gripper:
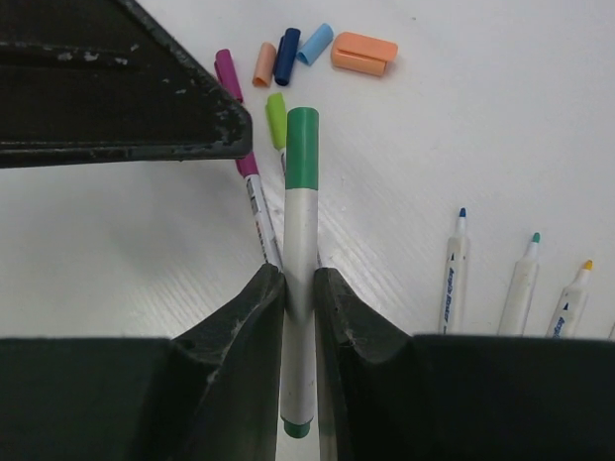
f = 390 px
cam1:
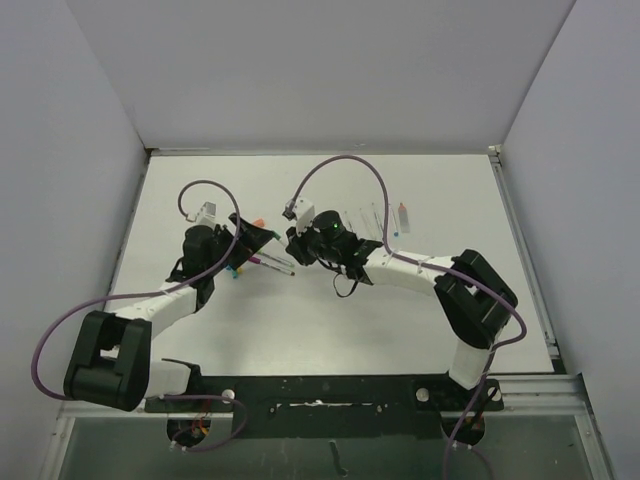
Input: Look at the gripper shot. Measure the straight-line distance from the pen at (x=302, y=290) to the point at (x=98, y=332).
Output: Between the pen at (x=302, y=290) and the point at (x=98, y=332), the distance is 0.182m.
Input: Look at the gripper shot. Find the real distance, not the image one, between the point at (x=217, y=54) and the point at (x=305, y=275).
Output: In the real scene, the point at (x=217, y=54) and the point at (x=305, y=275) are separated by 0.210m, point to point.
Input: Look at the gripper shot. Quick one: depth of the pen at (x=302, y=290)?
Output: The distance from the camera to the pen at (x=302, y=290) is 0.141m.
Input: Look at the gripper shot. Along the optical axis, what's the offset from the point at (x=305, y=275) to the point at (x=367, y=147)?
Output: The additional distance from the camera to the point at (x=367, y=147), beyond the point at (x=305, y=275), is 0.125m.
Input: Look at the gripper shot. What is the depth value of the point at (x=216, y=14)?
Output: From where the picture was taken, the point at (x=216, y=14) is about 0.299m away.
